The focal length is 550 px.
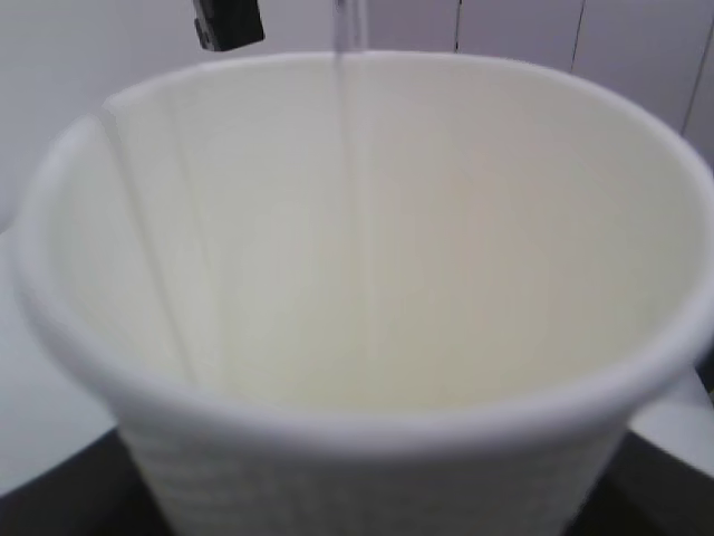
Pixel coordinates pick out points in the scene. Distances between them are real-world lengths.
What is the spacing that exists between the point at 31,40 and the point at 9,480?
1.498ft

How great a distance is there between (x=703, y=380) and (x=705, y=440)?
54 millimetres

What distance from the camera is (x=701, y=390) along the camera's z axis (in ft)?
1.112

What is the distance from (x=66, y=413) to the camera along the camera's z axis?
327mm

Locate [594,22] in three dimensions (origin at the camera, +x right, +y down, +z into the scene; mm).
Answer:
(860, -823, 2009)

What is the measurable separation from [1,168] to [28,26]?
0.481ft

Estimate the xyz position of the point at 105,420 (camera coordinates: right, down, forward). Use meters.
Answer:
(-0.147, 0.099, 0.323)

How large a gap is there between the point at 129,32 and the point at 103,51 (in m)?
0.040

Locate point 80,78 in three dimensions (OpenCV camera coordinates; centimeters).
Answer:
(-30.5, -18.9, 61.3)

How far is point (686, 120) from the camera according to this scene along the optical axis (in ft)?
7.341

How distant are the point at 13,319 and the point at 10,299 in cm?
2.9

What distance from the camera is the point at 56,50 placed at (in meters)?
0.583

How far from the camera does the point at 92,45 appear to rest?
61.1cm

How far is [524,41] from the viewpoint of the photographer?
2.028m

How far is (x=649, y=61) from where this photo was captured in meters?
2.095

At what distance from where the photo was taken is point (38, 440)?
1.020 ft

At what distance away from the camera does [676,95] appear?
7.153 ft

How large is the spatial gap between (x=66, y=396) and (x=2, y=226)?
1.085 feet
